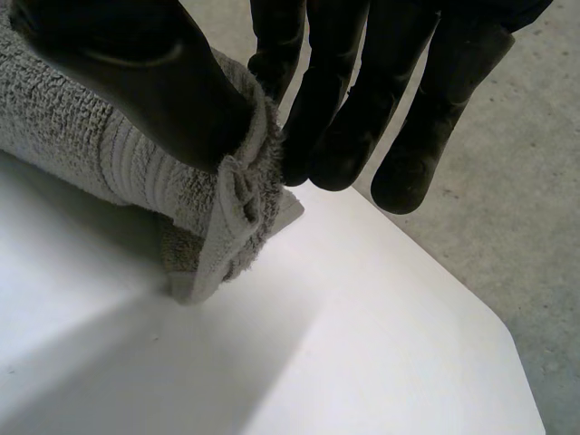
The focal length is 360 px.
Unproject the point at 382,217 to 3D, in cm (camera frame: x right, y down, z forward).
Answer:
(17.5, 0.5, 65.1)

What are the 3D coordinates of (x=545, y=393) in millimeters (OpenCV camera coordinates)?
(468, 325, 641)

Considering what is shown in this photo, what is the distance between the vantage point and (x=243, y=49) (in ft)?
2.381

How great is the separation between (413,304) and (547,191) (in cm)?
34.4

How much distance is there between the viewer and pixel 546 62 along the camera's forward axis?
539 millimetres

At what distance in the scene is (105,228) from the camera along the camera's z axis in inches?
8.74

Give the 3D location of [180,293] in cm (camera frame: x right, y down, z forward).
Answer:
(-6.4, 4.8, 21.6)

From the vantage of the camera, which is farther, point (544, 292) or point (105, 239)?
point (544, 292)

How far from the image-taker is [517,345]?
2.100 ft

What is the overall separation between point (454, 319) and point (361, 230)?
169 mm

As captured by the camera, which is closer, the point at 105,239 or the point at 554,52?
the point at 105,239

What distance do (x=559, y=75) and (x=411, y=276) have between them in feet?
1.260

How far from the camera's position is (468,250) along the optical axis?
2.098 ft

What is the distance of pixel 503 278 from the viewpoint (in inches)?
24.71

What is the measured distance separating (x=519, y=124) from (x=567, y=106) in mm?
65

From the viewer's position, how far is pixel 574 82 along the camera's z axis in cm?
53.1

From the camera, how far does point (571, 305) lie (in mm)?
595

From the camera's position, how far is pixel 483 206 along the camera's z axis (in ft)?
2.018

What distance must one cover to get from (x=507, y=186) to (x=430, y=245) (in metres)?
0.162

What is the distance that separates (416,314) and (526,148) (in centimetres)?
36.8

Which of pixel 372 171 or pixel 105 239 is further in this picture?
pixel 372 171
